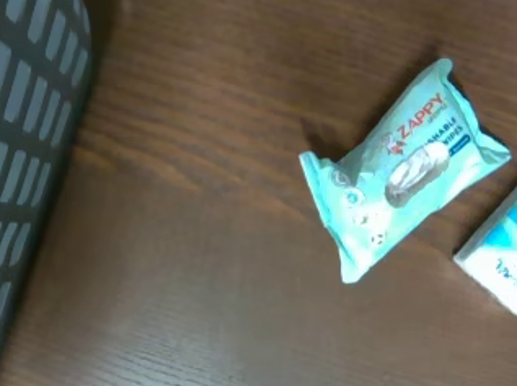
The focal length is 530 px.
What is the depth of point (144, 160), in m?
0.346
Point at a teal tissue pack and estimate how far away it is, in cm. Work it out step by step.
Position in the image: (426, 153)
Opposite edges: (324, 221), (475, 117)
Apparent span = √((475 - 324)² + (221 - 117)²) = 183 px
True span ≈ 10.3 cm
Depth = focal length × true span / apparent span = 530 × 10.3 / 183 = 29.8 cm
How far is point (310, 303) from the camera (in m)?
0.342
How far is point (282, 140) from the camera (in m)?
0.339
